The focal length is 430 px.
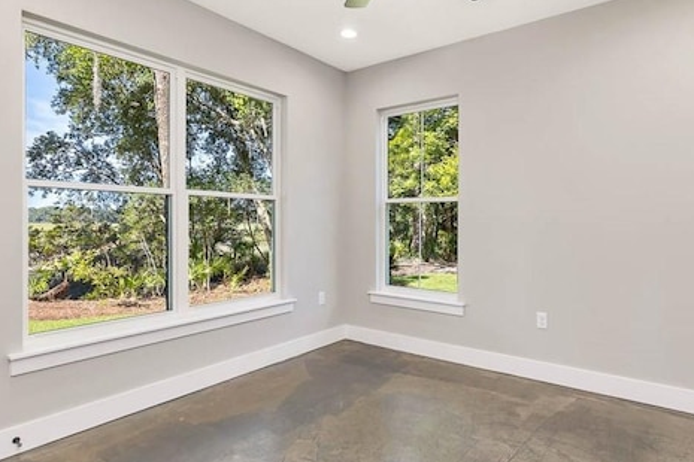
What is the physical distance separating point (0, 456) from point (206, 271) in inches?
60.7

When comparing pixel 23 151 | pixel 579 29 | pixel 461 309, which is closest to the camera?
pixel 23 151

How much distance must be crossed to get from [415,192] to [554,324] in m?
1.72

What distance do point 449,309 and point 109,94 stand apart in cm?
297

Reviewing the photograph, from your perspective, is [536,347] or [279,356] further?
[279,356]

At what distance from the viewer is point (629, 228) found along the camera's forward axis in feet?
9.08

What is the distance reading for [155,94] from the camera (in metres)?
3.19

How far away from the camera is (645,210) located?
2.70m

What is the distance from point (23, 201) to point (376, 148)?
278cm

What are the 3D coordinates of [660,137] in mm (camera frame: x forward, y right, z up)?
(2647, 2081, 620)

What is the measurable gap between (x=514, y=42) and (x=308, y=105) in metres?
1.89

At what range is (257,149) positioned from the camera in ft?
12.7

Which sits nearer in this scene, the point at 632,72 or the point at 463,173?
the point at 632,72

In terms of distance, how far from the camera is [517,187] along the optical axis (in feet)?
10.9

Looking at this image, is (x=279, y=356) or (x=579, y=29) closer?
(x=579, y=29)

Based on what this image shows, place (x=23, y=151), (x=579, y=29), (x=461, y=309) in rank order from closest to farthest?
(x=23, y=151) → (x=579, y=29) → (x=461, y=309)

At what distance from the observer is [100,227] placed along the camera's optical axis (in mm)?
2926

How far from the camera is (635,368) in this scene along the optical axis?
2.74m

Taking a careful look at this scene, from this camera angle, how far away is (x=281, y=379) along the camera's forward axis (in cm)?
338

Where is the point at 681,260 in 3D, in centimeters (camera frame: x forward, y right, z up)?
(256, 217, -19)

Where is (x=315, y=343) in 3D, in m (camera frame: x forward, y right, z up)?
(4.15, -0.28, -1.09)

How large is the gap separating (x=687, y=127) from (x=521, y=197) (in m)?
1.15

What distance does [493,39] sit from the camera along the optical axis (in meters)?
3.43
